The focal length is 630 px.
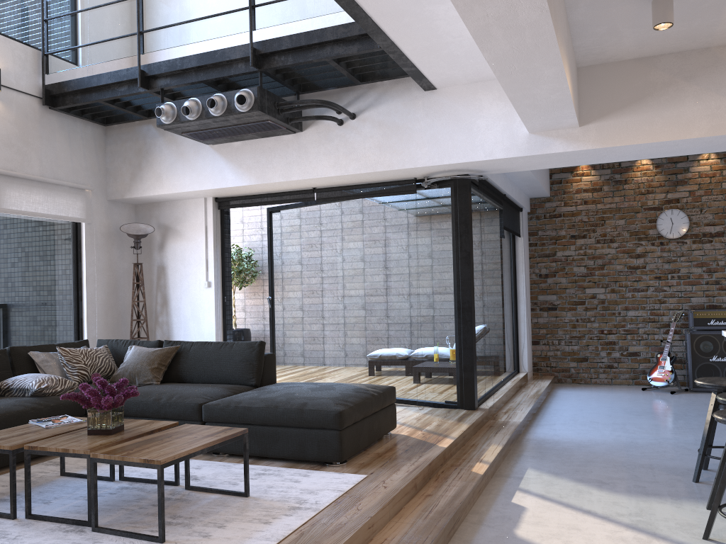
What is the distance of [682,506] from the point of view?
3.50 metres

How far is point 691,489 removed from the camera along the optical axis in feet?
12.5

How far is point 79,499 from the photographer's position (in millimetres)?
3257

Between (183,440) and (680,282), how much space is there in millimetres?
6618

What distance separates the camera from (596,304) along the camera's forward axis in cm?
796

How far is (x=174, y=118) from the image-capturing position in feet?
16.9

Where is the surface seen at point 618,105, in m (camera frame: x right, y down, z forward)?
(1.85, -1.28, 4.54)

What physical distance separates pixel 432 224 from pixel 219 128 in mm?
2037

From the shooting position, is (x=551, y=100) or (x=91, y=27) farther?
(x=91, y=27)

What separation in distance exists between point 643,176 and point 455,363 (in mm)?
3991

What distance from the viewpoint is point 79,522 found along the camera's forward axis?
9.44 ft

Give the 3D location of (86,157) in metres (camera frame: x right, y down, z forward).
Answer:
(-2.69, -1.21, 6.12)

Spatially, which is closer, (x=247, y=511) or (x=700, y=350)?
(x=247, y=511)

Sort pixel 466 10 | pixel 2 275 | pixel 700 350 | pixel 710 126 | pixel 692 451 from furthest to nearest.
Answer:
pixel 700 350 > pixel 2 275 > pixel 692 451 > pixel 710 126 > pixel 466 10

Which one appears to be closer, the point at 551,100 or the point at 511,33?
the point at 511,33

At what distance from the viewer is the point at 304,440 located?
3.83 meters

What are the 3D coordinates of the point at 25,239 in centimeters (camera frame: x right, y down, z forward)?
(-298, -37, 556)

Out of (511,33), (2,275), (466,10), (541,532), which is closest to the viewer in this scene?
(466,10)

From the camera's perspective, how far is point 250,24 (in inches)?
189

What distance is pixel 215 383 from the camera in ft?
16.0

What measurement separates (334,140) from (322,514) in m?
3.36

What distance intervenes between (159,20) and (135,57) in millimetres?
1740

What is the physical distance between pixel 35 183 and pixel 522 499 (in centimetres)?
478
